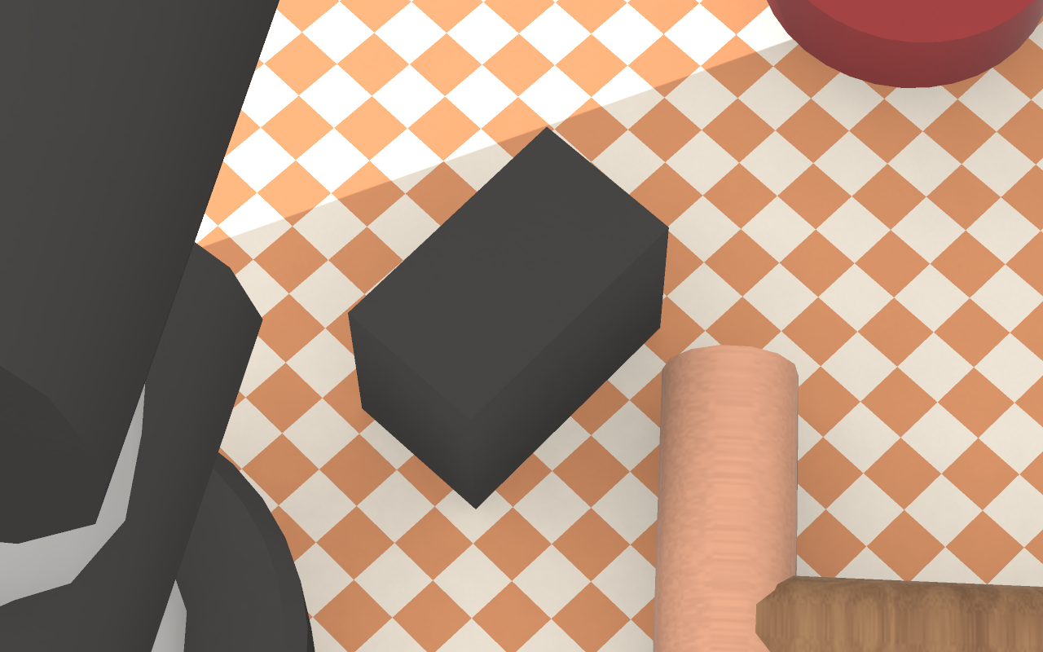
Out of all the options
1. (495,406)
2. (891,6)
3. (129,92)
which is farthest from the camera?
(891,6)

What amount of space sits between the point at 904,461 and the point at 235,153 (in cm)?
15.3

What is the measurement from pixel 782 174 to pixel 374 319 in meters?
0.108

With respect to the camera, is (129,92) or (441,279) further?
(441,279)

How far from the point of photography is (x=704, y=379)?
55.2 cm

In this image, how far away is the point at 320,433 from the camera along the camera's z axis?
575 millimetres

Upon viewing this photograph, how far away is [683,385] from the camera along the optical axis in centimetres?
55.4

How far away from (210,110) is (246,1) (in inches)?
0.52

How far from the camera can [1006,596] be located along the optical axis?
0.535 metres

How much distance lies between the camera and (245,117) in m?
0.605

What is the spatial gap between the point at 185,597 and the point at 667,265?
5.08 inches

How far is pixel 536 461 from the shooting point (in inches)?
22.53

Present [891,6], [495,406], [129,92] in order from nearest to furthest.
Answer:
[129,92] → [495,406] → [891,6]

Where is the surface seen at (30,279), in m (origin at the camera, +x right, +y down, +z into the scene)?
(-0.047, -0.004, 0.273)

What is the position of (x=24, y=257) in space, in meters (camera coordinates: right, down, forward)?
(-0.047, -0.007, 0.272)

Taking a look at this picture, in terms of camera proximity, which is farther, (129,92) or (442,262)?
(442,262)

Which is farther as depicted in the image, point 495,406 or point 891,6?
point 891,6

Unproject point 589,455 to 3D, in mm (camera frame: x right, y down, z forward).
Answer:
(14, 26, 573)

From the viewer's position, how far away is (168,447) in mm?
439

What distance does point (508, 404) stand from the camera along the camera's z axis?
53.8 cm

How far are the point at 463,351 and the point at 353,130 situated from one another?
0.290 ft

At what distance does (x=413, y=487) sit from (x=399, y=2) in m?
0.112

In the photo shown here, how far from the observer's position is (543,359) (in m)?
0.537
